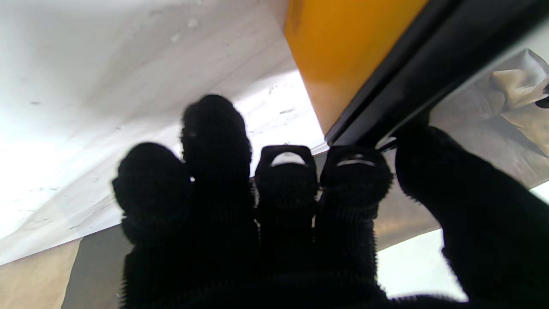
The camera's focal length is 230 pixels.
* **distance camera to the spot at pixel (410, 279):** 36.5 cm
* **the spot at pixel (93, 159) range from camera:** 16.3 cm
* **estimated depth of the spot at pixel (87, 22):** 8.0 cm
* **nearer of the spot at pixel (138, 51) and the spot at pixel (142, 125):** the spot at pixel (138, 51)
